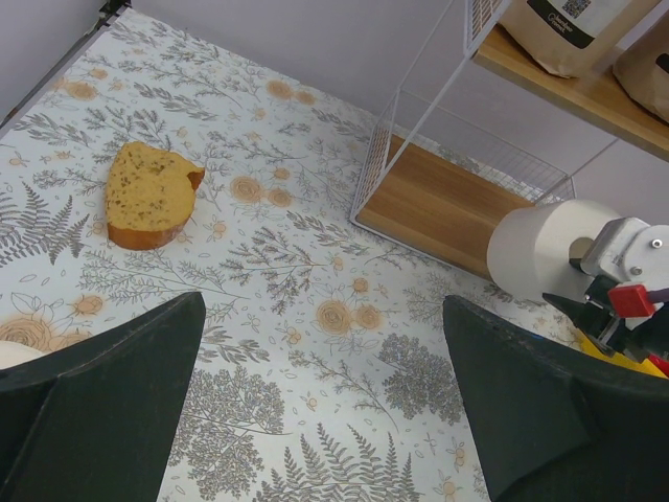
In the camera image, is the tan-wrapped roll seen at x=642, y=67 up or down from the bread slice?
Up
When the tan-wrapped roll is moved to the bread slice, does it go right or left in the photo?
Left
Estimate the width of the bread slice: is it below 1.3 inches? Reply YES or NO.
NO
